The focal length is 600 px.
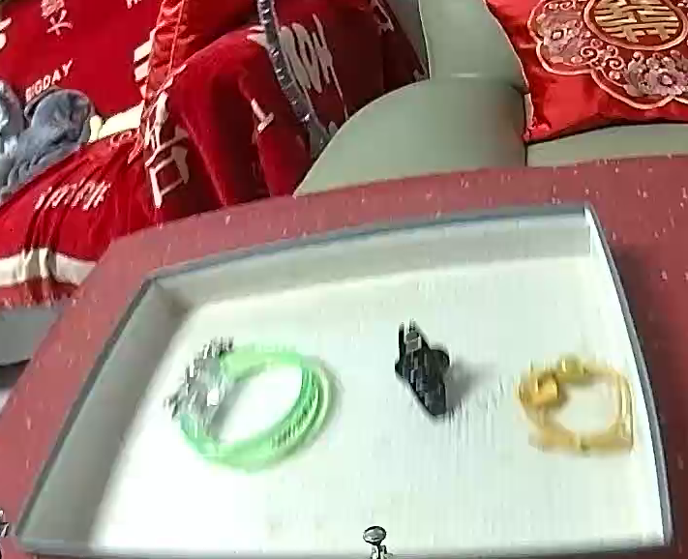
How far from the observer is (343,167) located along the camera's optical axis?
67.1 cm

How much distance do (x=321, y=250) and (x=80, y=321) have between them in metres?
0.23

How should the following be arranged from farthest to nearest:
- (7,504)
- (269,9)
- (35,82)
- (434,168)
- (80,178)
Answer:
(35,82) → (80,178) → (269,9) → (434,168) → (7,504)

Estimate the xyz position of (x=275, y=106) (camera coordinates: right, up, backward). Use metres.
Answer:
(-0.094, 0.243, -0.801)

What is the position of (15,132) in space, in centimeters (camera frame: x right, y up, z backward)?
(-86.3, 44.6, -140.4)

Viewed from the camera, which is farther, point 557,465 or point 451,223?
point 451,223

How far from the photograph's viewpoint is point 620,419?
0.742 ft

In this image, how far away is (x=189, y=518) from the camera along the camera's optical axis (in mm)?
261

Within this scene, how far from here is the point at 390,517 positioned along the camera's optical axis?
0.23m

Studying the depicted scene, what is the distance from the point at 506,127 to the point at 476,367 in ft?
1.81

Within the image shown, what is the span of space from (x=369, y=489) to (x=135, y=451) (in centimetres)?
14.6

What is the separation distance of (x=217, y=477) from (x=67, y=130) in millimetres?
1339

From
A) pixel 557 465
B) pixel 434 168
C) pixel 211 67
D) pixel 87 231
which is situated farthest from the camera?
pixel 87 231

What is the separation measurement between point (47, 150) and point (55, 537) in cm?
129.0

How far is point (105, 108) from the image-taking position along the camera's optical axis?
141.5 centimetres

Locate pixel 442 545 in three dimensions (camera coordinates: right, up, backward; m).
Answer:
(0.039, -0.103, -0.213)

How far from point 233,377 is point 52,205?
89.5cm

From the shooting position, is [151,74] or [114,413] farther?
[151,74]

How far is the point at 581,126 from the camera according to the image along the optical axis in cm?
68.2

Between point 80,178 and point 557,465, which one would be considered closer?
point 557,465

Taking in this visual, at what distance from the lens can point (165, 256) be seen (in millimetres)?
503

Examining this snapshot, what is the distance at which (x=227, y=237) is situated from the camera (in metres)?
0.49

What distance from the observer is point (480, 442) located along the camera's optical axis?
0.25 metres
